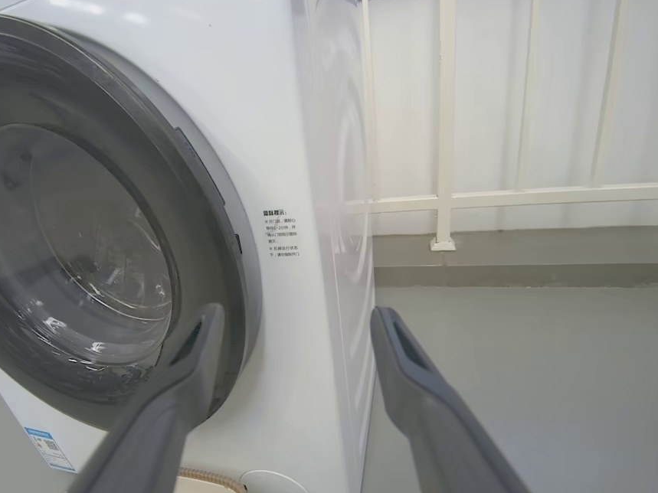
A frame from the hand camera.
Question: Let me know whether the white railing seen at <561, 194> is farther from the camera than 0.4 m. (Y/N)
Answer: Y

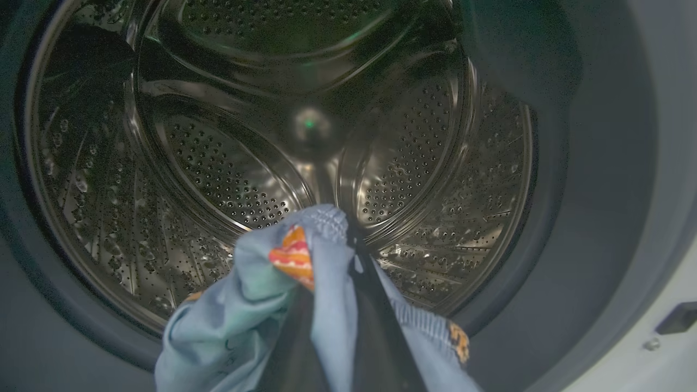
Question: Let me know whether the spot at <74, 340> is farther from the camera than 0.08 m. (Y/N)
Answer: Y

